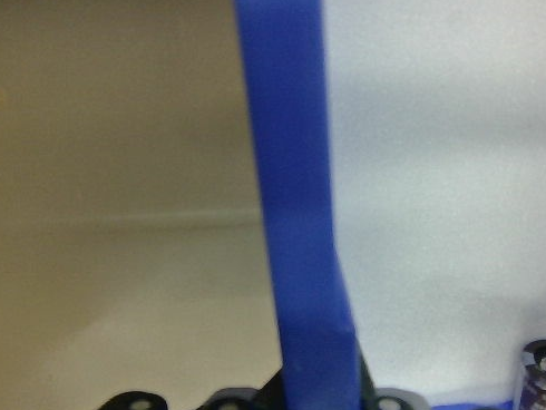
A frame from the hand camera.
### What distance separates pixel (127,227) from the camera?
29.5 cm

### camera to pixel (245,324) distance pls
32.9 cm

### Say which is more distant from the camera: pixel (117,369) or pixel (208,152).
Pixel (117,369)

